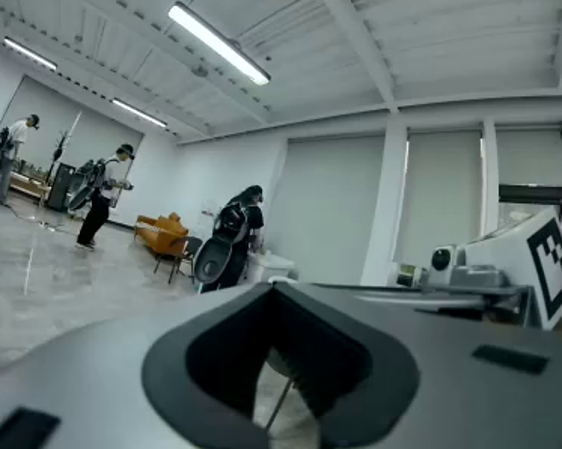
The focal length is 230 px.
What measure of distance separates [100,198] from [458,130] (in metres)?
4.599

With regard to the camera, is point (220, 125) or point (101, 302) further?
point (220, 125)

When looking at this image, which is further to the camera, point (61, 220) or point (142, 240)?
point (142, 240)

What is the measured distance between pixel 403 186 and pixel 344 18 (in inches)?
67.88

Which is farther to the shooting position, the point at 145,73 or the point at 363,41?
the point at 145,73

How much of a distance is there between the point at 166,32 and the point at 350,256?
3.391m

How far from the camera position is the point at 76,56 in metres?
2.290

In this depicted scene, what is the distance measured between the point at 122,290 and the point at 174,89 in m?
3.222

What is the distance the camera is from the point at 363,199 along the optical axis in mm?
2569

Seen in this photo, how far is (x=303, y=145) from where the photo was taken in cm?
326.8

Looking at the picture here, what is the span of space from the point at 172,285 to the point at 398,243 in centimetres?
289.8

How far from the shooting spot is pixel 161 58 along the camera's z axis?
234.7cm

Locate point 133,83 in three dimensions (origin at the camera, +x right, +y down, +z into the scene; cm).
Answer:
(-276.7, -249.9, 315.8)

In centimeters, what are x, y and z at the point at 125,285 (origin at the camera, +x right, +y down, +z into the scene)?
(-178.6, 79.0, 236.8)

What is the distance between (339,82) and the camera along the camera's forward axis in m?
2.261

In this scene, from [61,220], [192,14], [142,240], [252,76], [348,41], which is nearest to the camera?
[192,14]

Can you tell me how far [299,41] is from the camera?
1.758 meters

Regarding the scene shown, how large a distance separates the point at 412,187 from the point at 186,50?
10.255ft

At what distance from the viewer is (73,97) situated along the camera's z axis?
3.383 m

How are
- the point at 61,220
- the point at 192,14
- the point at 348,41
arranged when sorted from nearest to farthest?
1. the point at 192,14
2. the point at 348,41
3. the point at 61,220

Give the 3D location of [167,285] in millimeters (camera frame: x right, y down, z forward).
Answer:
(-1526, 888, 2952)

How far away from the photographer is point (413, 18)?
119.2cm

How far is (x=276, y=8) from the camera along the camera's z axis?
1387mm
